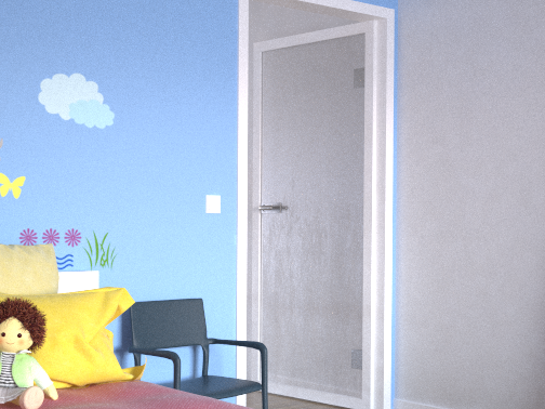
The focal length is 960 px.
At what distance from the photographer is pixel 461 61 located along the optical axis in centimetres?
477

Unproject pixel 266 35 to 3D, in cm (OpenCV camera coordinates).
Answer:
(-4, -104, 593)

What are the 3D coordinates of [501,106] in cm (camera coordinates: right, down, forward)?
(108, -46, 458)

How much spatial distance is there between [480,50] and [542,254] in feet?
3.42

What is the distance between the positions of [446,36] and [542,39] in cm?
57

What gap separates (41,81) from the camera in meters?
3.77

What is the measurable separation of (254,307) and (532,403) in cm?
186

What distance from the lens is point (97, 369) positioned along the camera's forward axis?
10.1 feet

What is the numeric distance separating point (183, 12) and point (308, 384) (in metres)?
2.26

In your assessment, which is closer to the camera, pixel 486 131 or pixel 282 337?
pixel 486 131

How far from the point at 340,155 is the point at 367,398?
51.8 inches

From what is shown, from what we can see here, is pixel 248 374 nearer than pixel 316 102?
No

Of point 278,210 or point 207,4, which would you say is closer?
point 207,4

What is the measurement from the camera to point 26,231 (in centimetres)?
372

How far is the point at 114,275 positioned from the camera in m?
3.97

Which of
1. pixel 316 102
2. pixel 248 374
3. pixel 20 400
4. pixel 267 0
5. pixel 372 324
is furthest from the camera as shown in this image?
pixel 248 374

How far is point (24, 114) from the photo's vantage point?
372 centimetres

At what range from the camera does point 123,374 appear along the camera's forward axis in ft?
10.4

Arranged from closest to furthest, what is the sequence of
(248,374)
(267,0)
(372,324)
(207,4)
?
(207,4) → (267,0) → (372,324) → (248,374)

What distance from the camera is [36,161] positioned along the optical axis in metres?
3.75

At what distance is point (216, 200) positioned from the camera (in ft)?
14.1

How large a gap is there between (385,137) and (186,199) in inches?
51.3

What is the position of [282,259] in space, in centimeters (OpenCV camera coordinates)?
(6, 32, 554)
